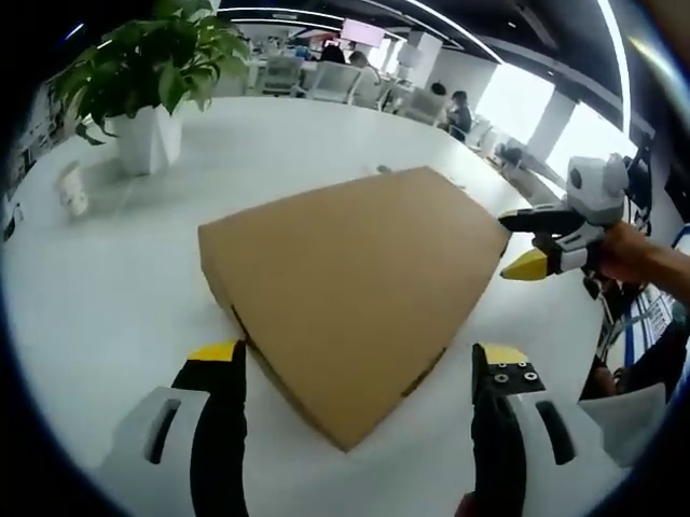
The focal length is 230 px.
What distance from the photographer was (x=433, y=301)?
13.8cm

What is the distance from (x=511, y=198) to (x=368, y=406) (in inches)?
32.29

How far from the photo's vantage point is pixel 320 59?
5.373 ft

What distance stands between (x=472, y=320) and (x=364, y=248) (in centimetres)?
19.6

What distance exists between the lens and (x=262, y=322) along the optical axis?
0.331 feet

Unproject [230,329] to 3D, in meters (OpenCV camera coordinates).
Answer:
(-0.110, 0.069, 0.172)

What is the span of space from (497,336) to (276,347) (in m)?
0.278

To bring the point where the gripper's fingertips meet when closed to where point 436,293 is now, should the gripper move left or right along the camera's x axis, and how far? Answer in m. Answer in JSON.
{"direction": "right", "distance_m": 0.056}

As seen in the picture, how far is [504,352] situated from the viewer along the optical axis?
8.9 cm

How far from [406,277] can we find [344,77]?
7.150 feet

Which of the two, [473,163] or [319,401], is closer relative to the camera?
[319,401]

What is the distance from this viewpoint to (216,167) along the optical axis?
31.7 centimetres

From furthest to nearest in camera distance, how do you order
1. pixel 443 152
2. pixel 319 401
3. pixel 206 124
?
1. pixel 443 152
2. pixel 206 124
3. pixel 319 401

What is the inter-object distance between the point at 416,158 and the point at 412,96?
8.593ft

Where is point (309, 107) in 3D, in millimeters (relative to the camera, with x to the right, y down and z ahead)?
(-156, -501, 674)

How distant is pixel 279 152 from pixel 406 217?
0.321 m

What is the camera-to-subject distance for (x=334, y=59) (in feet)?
5.430

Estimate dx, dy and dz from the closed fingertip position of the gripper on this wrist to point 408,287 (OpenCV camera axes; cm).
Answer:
(3.6, -2.8, 1.6)

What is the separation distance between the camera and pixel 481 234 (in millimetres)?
213

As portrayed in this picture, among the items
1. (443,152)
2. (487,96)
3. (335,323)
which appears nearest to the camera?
(335,323)

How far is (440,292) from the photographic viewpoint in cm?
14.4

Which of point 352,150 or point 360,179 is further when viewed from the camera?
point 352,150

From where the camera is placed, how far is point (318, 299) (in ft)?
0.387

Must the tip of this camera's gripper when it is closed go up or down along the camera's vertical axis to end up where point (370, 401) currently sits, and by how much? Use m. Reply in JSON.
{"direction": "down", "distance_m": 0.018}

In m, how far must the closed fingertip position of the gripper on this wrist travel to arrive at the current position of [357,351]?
0.021

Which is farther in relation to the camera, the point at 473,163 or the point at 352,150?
the point at 473,163

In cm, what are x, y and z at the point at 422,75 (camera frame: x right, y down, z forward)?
(168.1, -436.9, 429.3)
